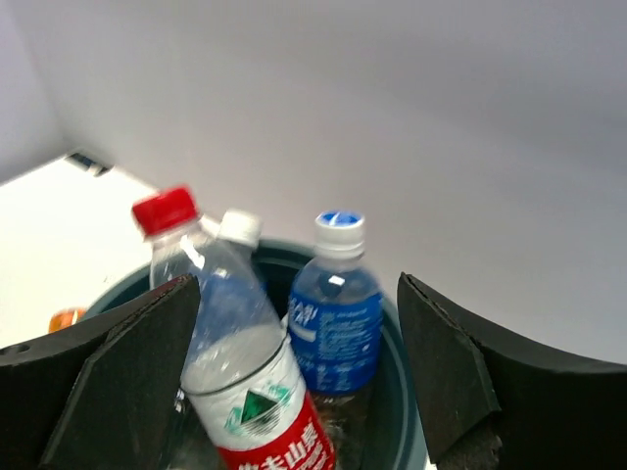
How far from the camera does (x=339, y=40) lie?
14.92 inches

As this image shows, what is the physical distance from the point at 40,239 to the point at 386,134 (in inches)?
22.80

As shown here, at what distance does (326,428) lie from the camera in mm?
265

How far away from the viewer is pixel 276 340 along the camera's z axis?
0.213 m

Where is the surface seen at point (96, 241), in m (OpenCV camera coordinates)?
(-0.359, 0.001, 0.629)

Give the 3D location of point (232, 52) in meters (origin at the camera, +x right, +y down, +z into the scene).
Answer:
(-0.098, -0.227, 0.458)

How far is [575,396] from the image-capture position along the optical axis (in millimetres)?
49

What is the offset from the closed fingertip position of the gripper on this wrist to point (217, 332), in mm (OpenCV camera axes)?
(-43, 31, 48)

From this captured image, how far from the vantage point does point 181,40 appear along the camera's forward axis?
49.1 cm

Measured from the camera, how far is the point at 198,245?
201mm

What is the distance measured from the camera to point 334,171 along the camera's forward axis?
476 mm

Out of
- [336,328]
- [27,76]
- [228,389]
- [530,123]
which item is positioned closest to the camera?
[228,389]

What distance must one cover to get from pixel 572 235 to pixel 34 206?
814 millimetres

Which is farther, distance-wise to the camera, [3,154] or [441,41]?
[3,154]

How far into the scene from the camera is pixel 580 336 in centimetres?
41.9

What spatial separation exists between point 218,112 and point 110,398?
498 millimetres

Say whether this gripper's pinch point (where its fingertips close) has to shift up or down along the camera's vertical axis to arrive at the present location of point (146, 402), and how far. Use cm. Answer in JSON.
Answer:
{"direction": "down", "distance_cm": 2.7}

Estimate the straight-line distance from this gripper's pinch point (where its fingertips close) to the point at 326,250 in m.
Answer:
0.086

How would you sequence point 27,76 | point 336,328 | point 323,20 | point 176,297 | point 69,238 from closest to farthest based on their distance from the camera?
point 176,297 < point 336,328 < point 323,20 < point 69,238 < point 27,76

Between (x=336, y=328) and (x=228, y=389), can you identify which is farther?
(x=336, y=328)

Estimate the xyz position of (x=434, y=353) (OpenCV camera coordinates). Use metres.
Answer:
(0.033, 0.031, 0.105)

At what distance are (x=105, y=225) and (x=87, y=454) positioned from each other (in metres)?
0.661

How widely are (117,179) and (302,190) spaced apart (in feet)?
1.434

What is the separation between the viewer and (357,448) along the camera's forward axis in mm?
279

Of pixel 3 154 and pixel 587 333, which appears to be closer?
pixel 587 333

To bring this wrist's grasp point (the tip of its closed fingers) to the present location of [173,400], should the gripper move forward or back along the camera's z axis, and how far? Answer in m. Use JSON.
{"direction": "back", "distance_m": 0.026}

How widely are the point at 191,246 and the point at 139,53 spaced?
0.481 m
